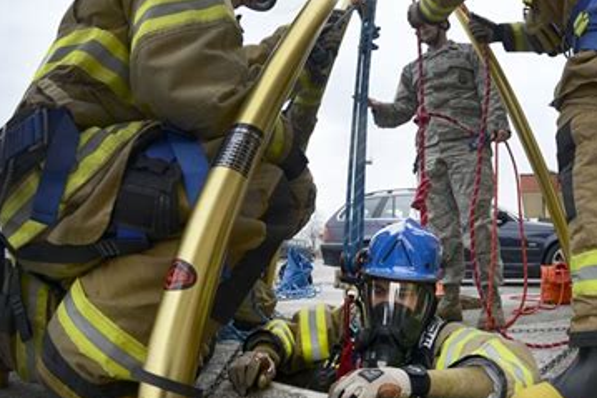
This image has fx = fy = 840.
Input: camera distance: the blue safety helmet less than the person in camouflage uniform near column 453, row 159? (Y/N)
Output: Y
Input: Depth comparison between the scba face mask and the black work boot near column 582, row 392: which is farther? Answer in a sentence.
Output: Of the scba face mask and the black work boot near column 582, row 392, the one farther from the camera is the scba face mask.
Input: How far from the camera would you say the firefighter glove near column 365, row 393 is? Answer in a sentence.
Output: In this image, the depth of the firefighter glove near column 365, row 393 is roughly 1.77 metres.
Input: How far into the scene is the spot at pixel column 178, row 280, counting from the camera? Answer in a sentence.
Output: The camera is separated from the spot at pixel column 178, row 280 by 1.53 metres.
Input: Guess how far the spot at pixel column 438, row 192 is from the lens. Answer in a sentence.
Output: In camera coordinates, the spot at pixel column 438, row 192 has a depth of 4.03 metres.
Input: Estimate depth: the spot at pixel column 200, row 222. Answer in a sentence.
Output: The distance from the camera to the spot at pixel column 200, row 222 is 1.56 metres.
